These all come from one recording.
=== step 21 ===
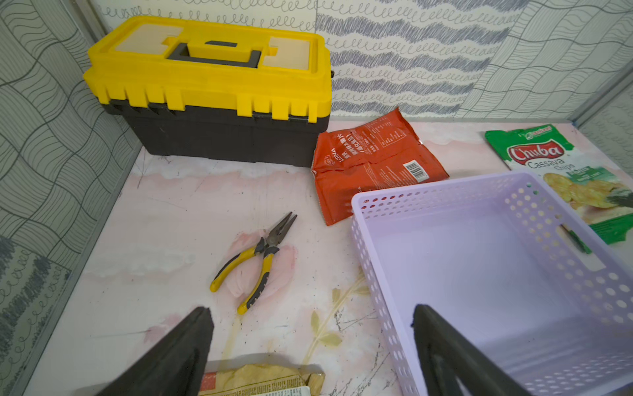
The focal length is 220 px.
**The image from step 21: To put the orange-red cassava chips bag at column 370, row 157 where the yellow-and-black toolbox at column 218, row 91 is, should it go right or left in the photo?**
left

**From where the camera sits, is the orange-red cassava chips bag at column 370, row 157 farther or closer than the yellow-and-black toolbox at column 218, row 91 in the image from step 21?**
farther

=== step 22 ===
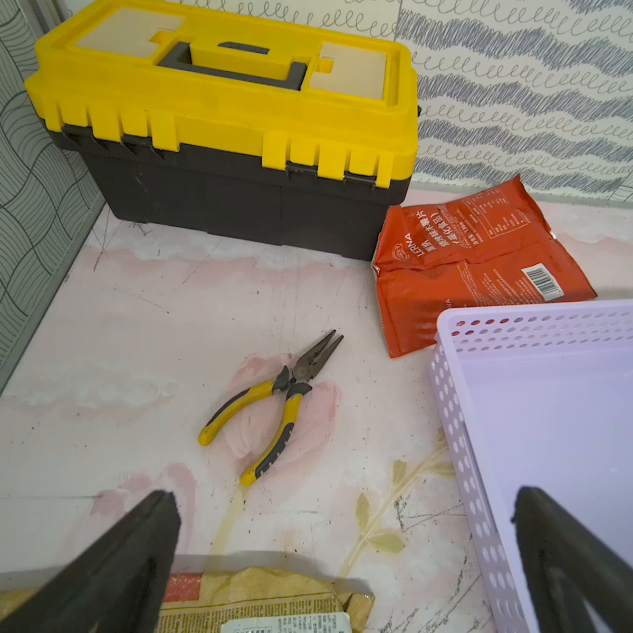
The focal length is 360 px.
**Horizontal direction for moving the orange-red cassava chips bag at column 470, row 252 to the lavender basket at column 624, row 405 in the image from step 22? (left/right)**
right

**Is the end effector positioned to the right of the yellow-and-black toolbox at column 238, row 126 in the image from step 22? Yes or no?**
yes

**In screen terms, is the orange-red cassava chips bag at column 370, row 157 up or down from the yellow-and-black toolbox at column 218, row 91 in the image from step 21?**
down

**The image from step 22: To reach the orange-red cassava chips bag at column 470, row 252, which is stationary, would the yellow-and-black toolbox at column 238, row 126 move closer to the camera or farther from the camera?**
farther

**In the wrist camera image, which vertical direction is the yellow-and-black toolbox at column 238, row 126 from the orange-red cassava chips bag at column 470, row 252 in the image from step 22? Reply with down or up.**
up

